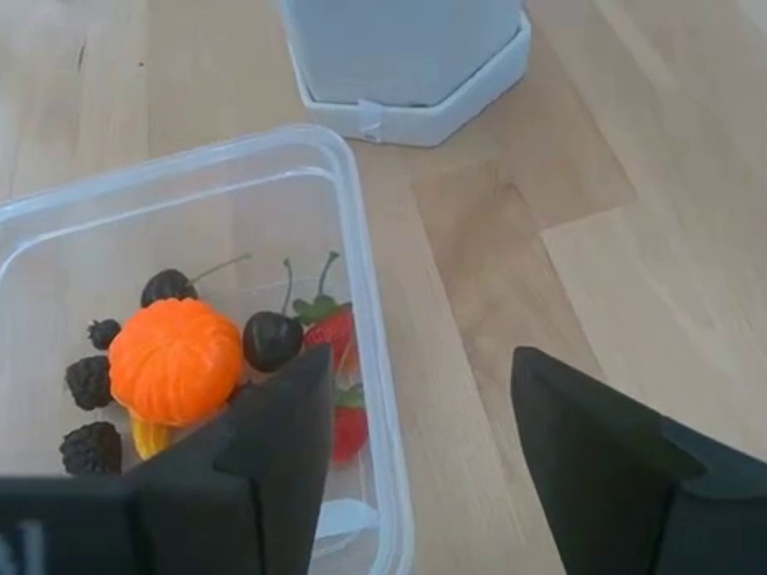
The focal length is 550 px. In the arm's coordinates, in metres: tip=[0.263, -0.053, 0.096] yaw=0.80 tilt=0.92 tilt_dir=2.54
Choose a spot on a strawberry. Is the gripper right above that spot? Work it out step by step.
Strawberry: at (351, 418)
Where the gripper would land: (460, 494)
Offset right in the image ≈ -0.036 m
Offset up in the image ≈ 0.025 m
Image right, in the arm's axes = (cos(yaw), sin(yaw)) = (cos(0.80), sin(0.80)) = (0.697, 0.717)
Image up, in the arm's axes = (-sin(yaw), cos(yaw)) = (-0.717, 0.697)
Move = offset right · image right + offset up · image up = -0.036 · (0.697, 0.717) + 0.025 · (-0.717, 0.697) = (-0.043, -0.008) m
Goal = tip + move = (0.263, -0.053) + (-0.043, -0.008) = (0.220, -0.061) m
Distance to move = √((-0.043)² + (-0.008)²) = 0.044 m
Lined up (within 0.02 m)? 0.044 ≥ 0.02, so no
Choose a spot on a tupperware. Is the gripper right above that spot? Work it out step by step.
Tupperware: at (53, 261)
Where the gripper would land: (460, 494)
Offset right in the image ≈ -0.156 m
Offset up in the image ≈ 0.088 m
Image right, in the arm's axes = (cos(yaw), sin(yaw)) = (cos(0.80), sin(0.80)) = (0.697, 0.717)
Image up, in the arm's axes = (-sin(yaw), cos(yaw)) = (-0.717, 0.697)
Move = offset right · image right + offset up · image up = -0.156 · (0.697, 0.717) + 0.088 · (-0.717, 0.697) = (-0.172, -0.051) m
Goal = tip + move = (0.263, -0.053) + (-0.172, -0.051) = (0.091, -0.104) m
Distance to move = √((-0.172)² + (-0.051)²) = 0.179 m
Lined up (within 0.02 m)? 0.179 ≥ 0.02, so no
